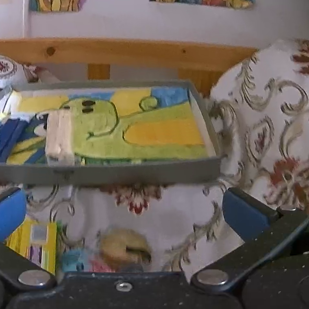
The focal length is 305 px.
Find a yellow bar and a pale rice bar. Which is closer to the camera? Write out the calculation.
Yellow bar: pixel (36, 241), depth ≈ 27.0 cm
Pale rice bar: pixel (60, 140), depth ≈ 38.8 cm
Compare the depths: 27.0 < 38.8
Closer to the camera: yellow bar
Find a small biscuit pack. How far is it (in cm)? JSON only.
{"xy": [125, 247], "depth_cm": 26.9}
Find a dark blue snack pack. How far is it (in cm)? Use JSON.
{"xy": [1, 142], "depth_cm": 41.8}
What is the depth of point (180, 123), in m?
0.47
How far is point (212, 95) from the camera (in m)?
0.51
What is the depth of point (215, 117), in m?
0.45
